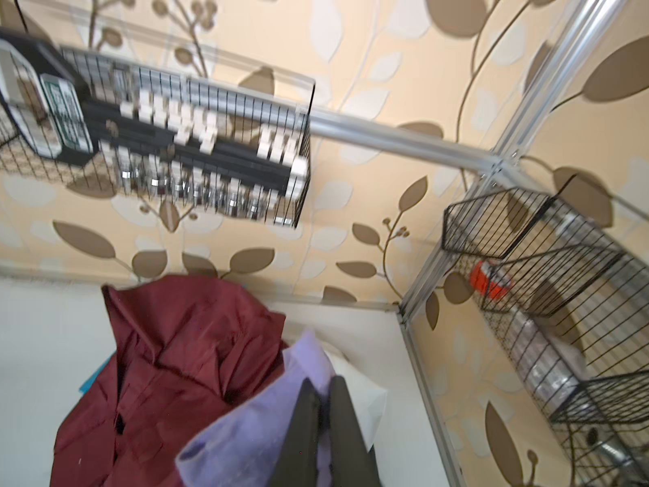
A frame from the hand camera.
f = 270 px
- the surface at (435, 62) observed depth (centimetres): 41.3
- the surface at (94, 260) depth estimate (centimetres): 58.2
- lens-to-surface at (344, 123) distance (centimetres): 44.1
